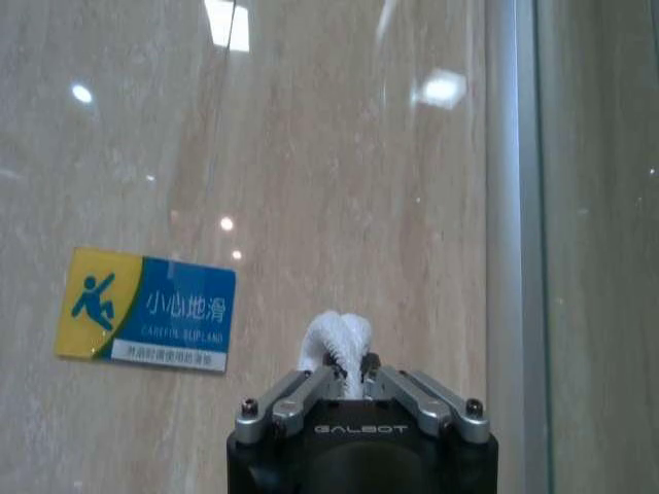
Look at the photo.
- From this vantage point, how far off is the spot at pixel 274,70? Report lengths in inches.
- 11.7 inches
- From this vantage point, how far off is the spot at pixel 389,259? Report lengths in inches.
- 11.2 inches
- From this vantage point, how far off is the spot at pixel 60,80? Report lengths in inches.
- 10.4 inches
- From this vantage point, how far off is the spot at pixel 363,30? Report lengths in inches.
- 12.7 inches
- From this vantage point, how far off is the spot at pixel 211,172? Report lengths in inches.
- 10.7 inches
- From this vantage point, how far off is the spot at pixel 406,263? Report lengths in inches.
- 11.2 inches
